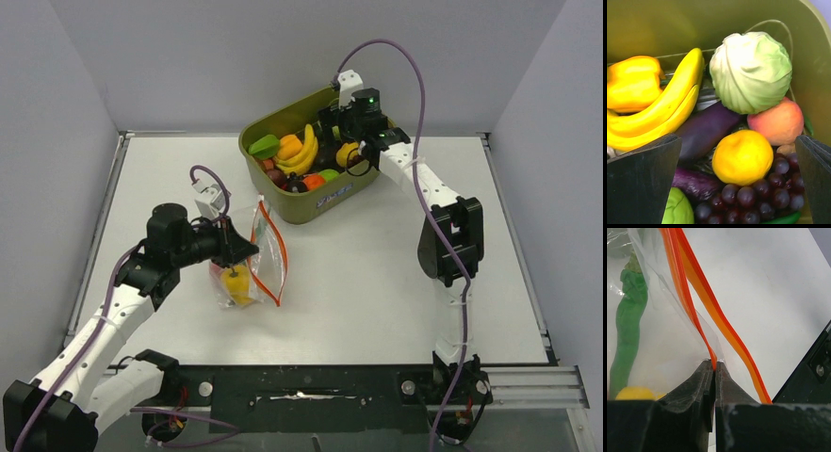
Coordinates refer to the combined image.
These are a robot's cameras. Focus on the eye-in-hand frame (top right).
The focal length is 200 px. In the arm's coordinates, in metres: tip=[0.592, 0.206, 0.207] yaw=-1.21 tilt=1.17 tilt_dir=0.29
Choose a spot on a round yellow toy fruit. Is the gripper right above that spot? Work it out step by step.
Round yellow toy fruit: at (742, 156)
Going straight down, the gripper lands at: (724, 149)
Offset right in the picture ≈ 0.019 m
Offset up in the picture ≈ -0.008 m
Picture right, in the arm's axes = (cos(yaw), sin(yaw)) = (cos(-1.21), sin(-1.21)) = (0.353, -0.936)
Picture up, in the arm's axes = (-sin(yaw), cos(yaw)) = (0.936, 0.353)
Move = offset right × picture right + offset up × picture up = 0.019 × (0.353, -0.936) + (-0.008) × (0.936, 0.353) = (-0.001, -0.021) m
Target = tip + move = (0.592, 0.206) + (-0.001, -0.021) = (0.591, 0.185) m
Distance to move = √((-0.001)² + (-0.021)²) = 0.021 m
Lined up (within 0.02 m)? 0.021 ≥ 0.02, so no
